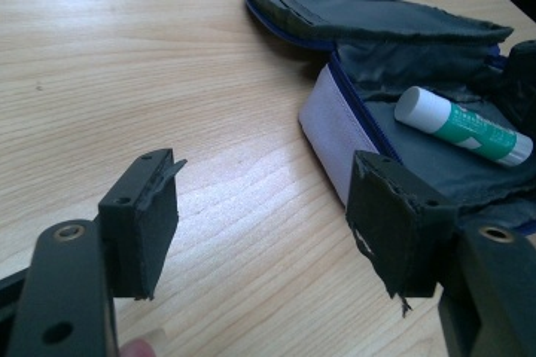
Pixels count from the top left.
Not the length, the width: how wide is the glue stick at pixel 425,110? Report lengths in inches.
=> About 0.9 in
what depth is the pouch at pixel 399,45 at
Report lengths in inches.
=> About 8.9 in
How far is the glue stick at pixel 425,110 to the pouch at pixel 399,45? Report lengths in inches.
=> About 2.0 in
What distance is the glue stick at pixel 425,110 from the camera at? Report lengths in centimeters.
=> About 21.4 cm
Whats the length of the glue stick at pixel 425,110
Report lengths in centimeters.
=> About 10.0 cm
